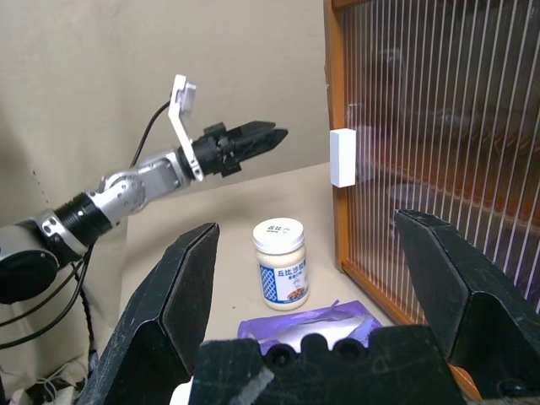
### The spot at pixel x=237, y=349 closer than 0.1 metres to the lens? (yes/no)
Yes

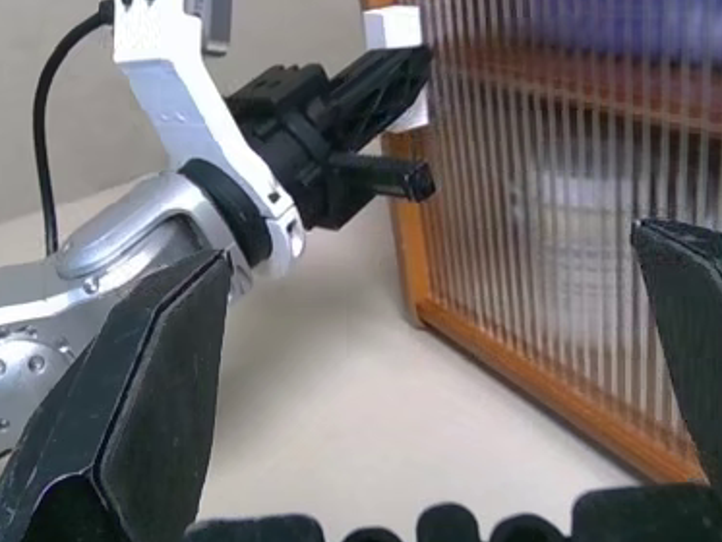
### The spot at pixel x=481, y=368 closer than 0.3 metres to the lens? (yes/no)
No

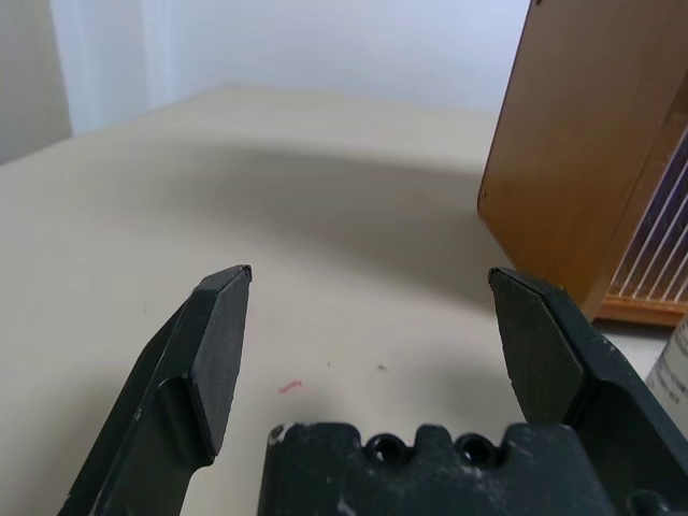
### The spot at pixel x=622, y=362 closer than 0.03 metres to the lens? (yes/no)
No

